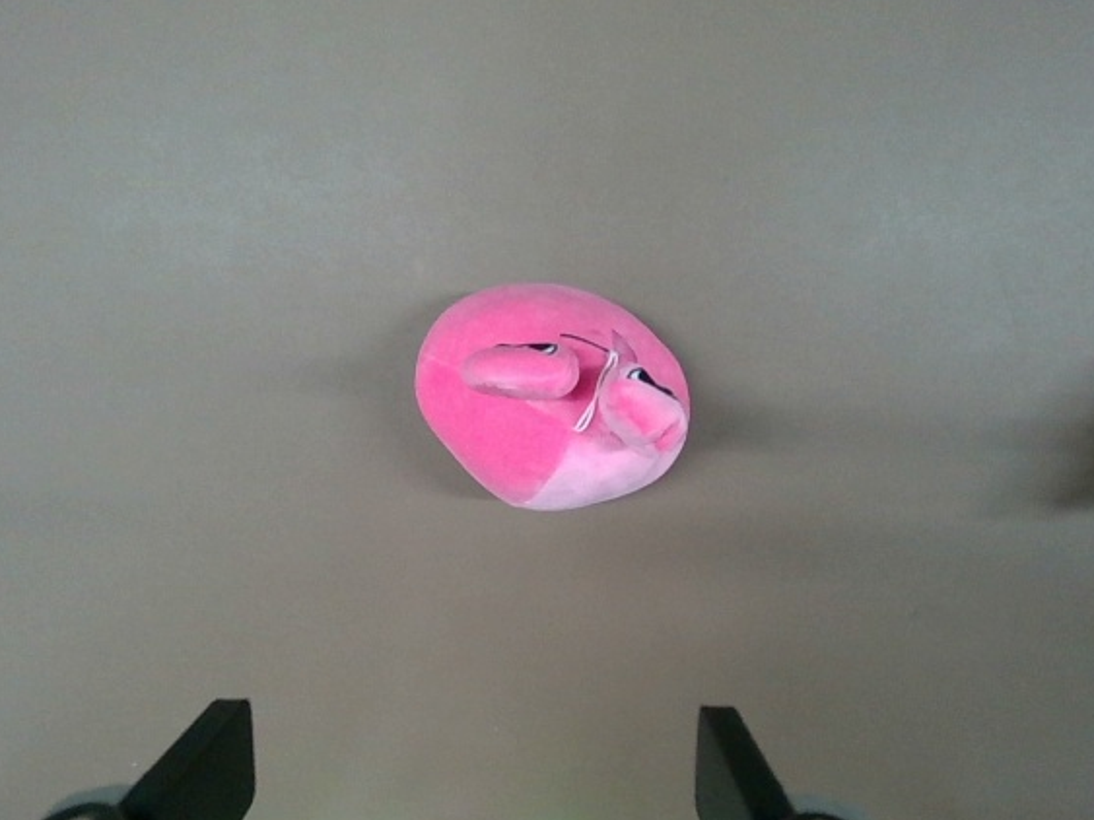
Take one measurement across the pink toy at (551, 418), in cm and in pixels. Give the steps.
True size ≈ 14.2 cm
Opposite edges: (551, 286), (551, 508)
Size in the image = 508 - 286 = 222 px
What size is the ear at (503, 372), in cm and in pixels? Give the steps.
True size ≈ 6.3 cm
Opposite edges: (461, 372), (578, 372)
Size in the image = 578 - 461 = 117 px
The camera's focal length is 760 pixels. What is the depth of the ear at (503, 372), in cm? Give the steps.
Depth = focal length · true size / size in the image = 760 · 6.3 / 117 = 40.9 cm
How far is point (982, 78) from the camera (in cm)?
50.9
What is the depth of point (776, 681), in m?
0.62
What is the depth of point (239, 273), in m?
0.56
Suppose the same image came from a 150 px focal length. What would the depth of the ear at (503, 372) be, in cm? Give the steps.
Depth = focal length · true size / size in the image = 150 · 6.3 / 117 = 8.1 cm
